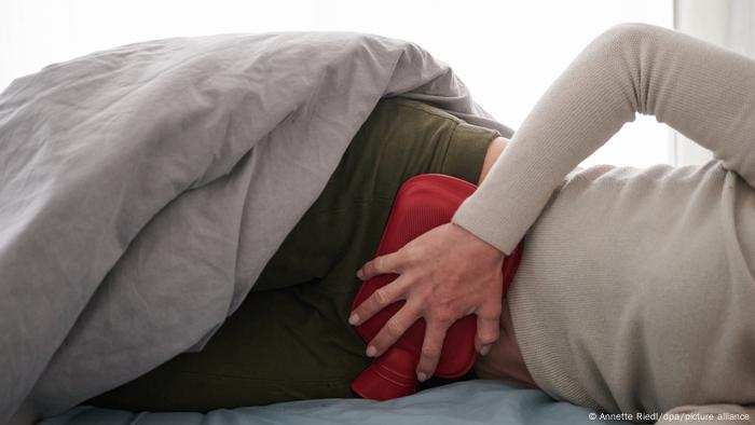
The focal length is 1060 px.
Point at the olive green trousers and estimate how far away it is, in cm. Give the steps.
Position in the image: (313, 276)
Endpoints: (200, 409), (452, 118)
Span in pixels = √((452 - 200)² + (409 - 118)²) = 385 px
Physical span ≈ 42.3 cm
Distance from the camera = focal length · physical span / span in pixels = 1060 · 42.3 / 385 = 116.5 cm
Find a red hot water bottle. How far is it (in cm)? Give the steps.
Position in the image: (460, 338)
Endpoints: (401, 396), (438, 174)
Span in pixels = √((438 - 401)² + (396 - 174)²) = 225 px
Physical span ≈ 24.3 cm
Distance from the camera = focal length · physical span / span in pixels = 1060 · 24.3 / 225 = 114.5 cm
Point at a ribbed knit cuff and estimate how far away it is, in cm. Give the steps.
Position in the image: (488, 224)
Endpoints: (458, 207), (518, 243)
Span in pixels = √((518 - 458)² + (243 - 207)²) = 70 px
Physical span ≈ 7.2 cm
Distance from the camera = focal length · physical span / span in pixels = 1060 · 7.2 / 70 = 109.0 cm
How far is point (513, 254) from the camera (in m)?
1.128
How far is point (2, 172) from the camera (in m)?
1.059
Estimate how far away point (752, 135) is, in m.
1.047
